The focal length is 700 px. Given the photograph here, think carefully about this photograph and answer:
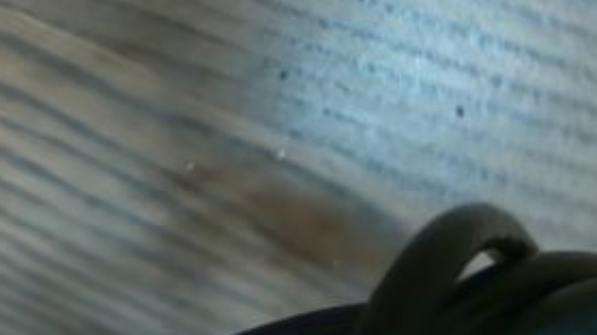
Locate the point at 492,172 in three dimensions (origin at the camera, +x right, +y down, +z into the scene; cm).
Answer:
(4.2, 0.1, 15.4)

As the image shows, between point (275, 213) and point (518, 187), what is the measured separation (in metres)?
0.053

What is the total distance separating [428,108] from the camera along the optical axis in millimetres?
151

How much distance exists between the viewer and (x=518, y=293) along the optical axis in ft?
0.282

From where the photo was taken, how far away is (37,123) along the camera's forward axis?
0.471ft

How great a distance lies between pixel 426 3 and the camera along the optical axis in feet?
0.492

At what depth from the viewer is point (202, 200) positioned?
0.486 ft

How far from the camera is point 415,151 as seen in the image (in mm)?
152

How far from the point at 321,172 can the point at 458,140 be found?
0.100 ft

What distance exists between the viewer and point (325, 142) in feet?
0.491

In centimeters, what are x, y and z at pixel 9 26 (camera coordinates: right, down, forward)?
(-5.9, -2.9, 14.2)

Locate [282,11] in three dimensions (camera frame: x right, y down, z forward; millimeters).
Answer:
(-4, -32, 147)

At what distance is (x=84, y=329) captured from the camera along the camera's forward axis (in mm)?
147

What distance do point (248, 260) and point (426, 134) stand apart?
47mm

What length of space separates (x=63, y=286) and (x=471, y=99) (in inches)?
3.79

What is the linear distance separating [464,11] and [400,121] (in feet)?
0.087

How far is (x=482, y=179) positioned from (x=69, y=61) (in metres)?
0.091

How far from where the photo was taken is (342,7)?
148mm
